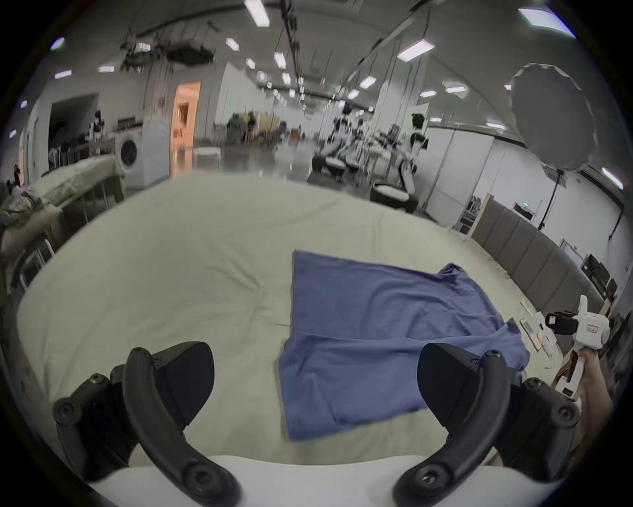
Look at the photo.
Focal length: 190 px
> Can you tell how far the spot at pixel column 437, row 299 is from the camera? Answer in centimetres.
39.4
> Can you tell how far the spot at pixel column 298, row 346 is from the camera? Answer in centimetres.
24.2
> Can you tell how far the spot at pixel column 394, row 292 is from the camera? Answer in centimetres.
38.9
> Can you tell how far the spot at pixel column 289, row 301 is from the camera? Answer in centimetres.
30.5
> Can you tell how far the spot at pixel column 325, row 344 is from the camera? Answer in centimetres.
25.3
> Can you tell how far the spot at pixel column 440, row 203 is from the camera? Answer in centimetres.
282.4
